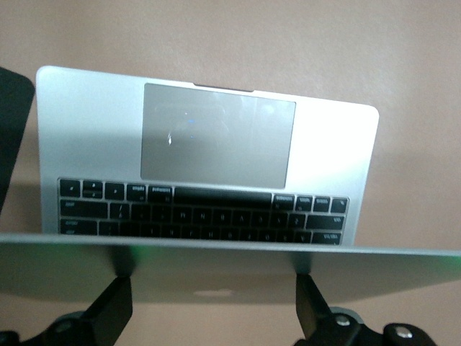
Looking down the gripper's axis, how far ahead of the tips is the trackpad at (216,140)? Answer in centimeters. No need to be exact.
Something like 10 centimeters.
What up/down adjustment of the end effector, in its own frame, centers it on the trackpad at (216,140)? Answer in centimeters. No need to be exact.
Roughly 9 centimeters up.
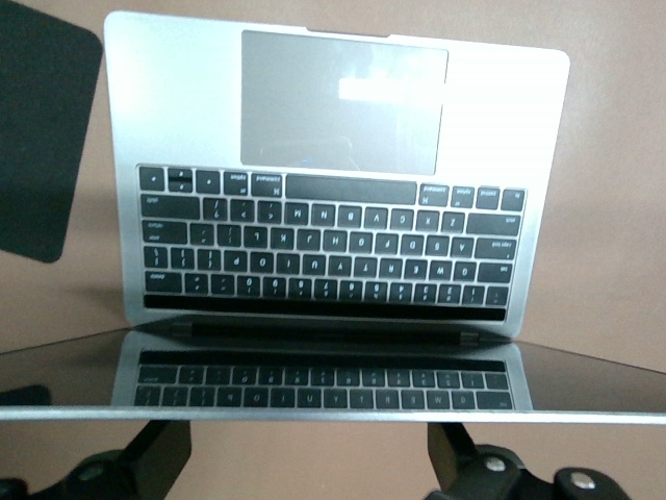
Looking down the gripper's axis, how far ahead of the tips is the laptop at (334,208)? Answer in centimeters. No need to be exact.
Something like 13 centimeters.
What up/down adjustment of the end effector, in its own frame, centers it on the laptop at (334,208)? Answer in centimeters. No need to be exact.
Roughly 8 centimeters up.
